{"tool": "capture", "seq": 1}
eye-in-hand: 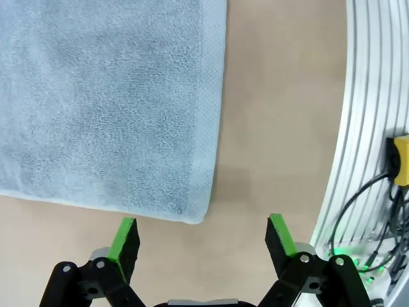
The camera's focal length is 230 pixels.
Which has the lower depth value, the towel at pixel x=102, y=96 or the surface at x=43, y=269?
The towel at pixel x=102, y=96.

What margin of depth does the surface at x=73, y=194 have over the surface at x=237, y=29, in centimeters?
3.4 centimeters.

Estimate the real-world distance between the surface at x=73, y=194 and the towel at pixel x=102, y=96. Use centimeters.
9.0 centimeters.

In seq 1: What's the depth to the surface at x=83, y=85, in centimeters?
15.5 centimeters.

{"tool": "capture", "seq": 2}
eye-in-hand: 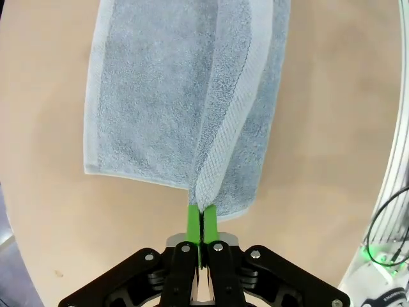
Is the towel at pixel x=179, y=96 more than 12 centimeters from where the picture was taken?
Yes.

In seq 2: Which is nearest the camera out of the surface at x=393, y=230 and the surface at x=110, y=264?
The surface at x=110, y=264.

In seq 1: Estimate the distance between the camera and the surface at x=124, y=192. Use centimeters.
18.1 centimeters.

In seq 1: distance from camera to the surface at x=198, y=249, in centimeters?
20.0 centimeters.

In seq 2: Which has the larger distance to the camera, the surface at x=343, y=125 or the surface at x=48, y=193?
The surface at x=48, y=193.

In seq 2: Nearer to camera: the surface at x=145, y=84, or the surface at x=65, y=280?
The surface at x=145, y=84.

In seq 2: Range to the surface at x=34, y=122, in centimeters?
25.8 centimeters.

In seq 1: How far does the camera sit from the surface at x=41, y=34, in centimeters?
13.9 centimeters.

